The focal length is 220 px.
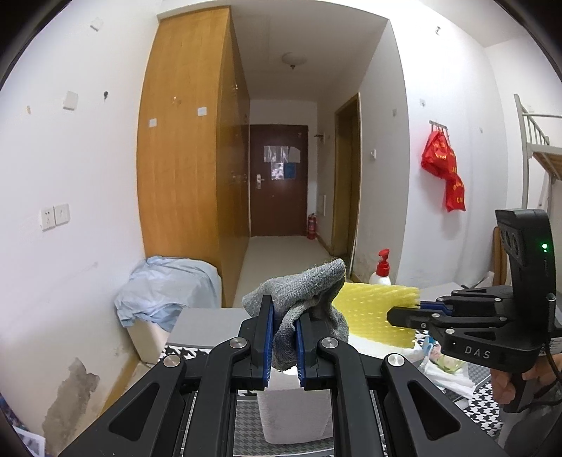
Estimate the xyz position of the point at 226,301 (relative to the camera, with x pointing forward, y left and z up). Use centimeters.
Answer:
(153.3, 41.9, -41.9)

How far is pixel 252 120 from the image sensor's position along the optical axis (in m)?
3.351

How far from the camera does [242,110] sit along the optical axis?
2.270 metres

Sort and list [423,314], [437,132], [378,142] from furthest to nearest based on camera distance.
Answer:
1. [378,142]
2. [437,132]
3. [423,314]

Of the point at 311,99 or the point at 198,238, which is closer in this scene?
the point at 198,238

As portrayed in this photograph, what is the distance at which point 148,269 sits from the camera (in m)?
1.238

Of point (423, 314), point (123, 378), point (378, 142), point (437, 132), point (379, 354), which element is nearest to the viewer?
point (423, 314)

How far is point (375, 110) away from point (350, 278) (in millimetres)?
1730

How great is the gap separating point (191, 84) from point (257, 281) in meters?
1.933

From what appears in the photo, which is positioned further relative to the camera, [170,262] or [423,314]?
[170,262]

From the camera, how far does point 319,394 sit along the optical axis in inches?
6.27

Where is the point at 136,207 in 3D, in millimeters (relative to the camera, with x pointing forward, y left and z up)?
(1210, 996, 251)

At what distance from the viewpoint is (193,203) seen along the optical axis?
50.41 inches

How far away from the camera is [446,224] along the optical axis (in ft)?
4.414

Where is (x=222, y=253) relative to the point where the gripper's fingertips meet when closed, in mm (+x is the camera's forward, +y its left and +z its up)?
(1378, 429, -27)

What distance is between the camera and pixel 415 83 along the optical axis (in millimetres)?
1009

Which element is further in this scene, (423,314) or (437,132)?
(437,132)

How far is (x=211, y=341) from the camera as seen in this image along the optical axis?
41.7 cm

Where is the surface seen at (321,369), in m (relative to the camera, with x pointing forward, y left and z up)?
(0.068, -0.014, -0.045)

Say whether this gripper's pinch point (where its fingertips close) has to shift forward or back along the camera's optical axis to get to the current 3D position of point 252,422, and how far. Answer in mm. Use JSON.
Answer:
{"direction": "forward", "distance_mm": 109}

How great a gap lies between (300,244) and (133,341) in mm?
2895

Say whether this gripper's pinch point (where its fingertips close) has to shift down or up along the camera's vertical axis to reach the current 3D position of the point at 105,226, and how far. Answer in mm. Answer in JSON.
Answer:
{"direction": "up", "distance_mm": 132}

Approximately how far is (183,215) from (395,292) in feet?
4.500

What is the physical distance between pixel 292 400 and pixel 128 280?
136.9 centimetres

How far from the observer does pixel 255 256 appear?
301.5 centimetres

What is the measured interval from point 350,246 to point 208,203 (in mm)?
1745

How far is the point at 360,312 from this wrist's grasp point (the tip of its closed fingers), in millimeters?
109
